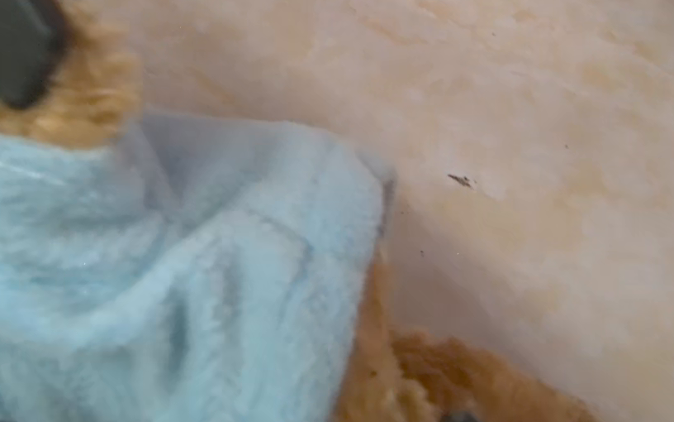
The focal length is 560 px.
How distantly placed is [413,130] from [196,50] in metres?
0.170

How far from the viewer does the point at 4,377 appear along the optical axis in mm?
92

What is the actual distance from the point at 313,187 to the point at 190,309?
0.035 meters

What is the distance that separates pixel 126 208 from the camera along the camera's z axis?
0.089m

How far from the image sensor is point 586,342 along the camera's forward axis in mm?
317

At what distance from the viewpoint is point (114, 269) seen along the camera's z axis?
0.089m

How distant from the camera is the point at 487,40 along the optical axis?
449mm

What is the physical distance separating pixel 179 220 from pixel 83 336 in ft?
0.080

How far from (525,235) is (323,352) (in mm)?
278

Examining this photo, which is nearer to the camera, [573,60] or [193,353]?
[193,353]

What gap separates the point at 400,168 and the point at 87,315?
0.293 meters

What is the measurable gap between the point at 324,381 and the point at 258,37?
370mm

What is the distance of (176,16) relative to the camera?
42.8cm

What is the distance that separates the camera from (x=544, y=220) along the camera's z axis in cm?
35.7

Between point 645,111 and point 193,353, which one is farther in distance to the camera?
point 645,111

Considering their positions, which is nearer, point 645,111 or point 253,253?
point 253,253

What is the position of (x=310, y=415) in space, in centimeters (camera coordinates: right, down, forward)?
(-0.5, 2.8, 8.9)

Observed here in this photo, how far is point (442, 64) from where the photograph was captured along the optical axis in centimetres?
42.8

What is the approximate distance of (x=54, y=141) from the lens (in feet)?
0.262

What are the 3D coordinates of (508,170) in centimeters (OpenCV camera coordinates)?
(10.3, -2.7, 37.6)

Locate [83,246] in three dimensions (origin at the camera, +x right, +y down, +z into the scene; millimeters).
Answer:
(-41, 6, 86)
